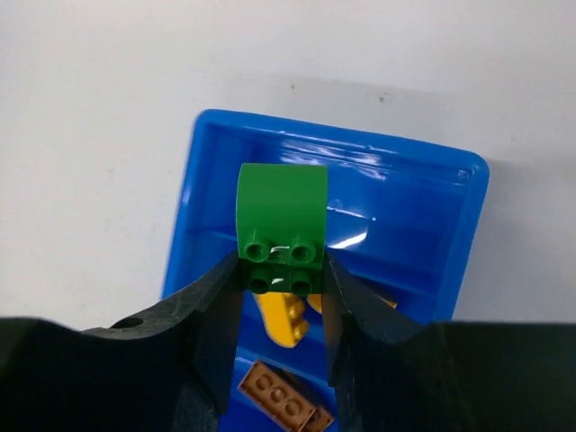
Is the distance from the camera to the tray @ <270, 133> smaller than the distance from the camera to the green lego @ <281, 205>? Answer yes or no.
Answer:
No.
dist the tray @ <270, 133> to the green lego @ <281, 205>? I need it in m.
Answer:
It's about 0.124 meters.
Work out whether the surface at <192, 40> or the surface at <472, 157> is the more distant one.
Answer:
The surface at <192, 40> sits farther back.
By what amount is the surface at <319, 327> deeper than the surface at <522, 231>? I need it in m.
Answer:
Something like 0.043 meters.
At what distance from the camera does the surface at <312, 351> appear? I need it in m.
Answer:
Around 0.291 meters.
Not the pixel distance, the real one: how far is the surface at <273, 253> from the surface at <412, 201>? I need it in m.
Answer:
It comes to 0.184 meters.
What's the z-distance of the surface at <412, 201> from the camera? I need it in m.
Answer:
Estimated at 0.285 meters.
